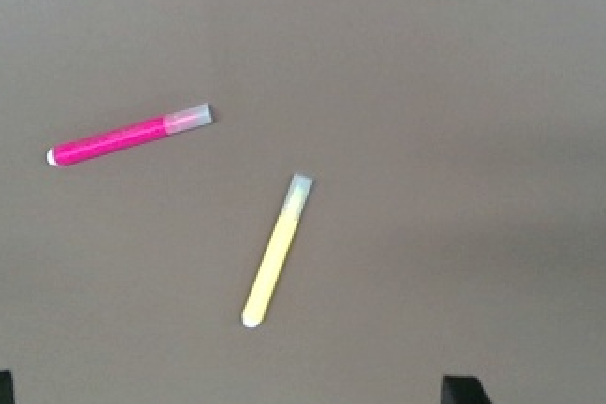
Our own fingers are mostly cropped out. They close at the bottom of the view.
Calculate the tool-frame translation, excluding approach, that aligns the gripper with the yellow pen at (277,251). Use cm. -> 1.0 to the right and 8.8 down
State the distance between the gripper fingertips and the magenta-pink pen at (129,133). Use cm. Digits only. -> 42.5
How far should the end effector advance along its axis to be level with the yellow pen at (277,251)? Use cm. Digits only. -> 41.2
